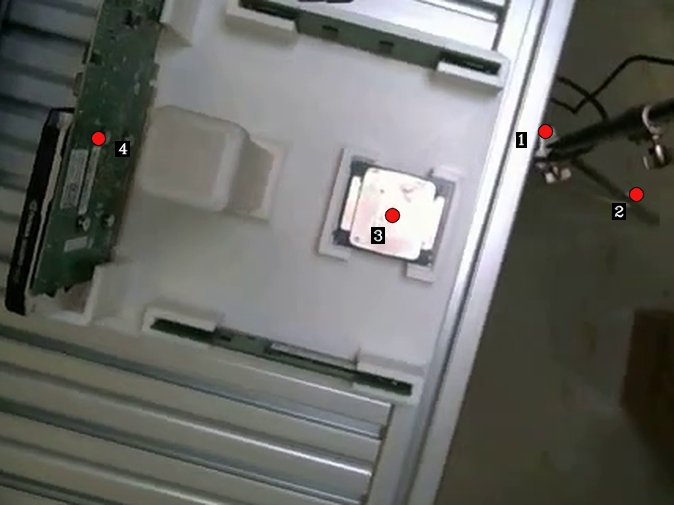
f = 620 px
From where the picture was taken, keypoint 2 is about 116.7 cm away.
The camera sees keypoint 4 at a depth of 27.7 cm.
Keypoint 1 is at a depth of 78.8 cm.
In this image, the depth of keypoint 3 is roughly 31.5 cm.
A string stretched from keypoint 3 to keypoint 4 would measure 14.2 cm.
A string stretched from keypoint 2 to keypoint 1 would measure 49.2 cm.
